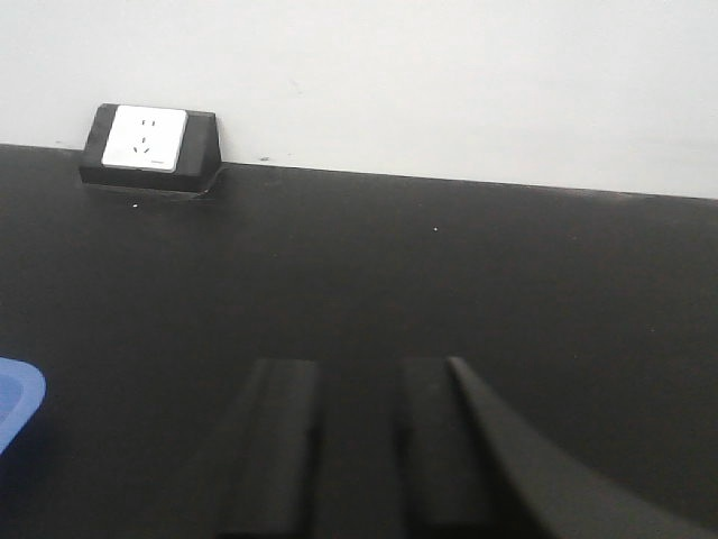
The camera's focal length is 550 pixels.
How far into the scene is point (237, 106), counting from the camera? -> Roughly 704 mm from the viewpoint.
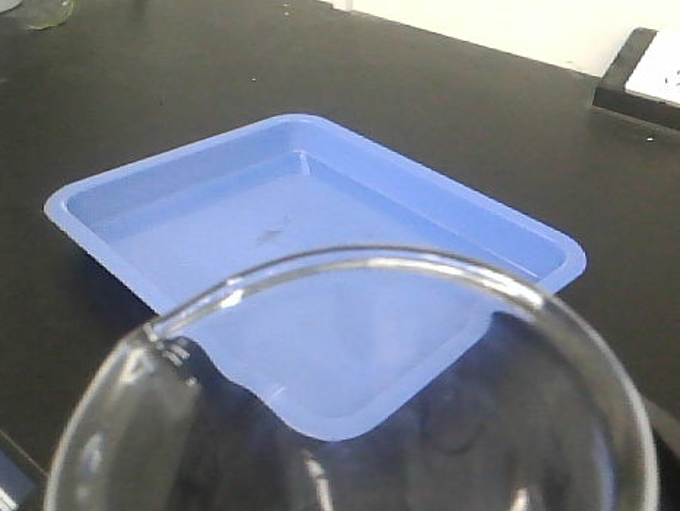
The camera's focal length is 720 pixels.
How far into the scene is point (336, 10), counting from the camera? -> Roughly 1042 mm from the viewpoint.
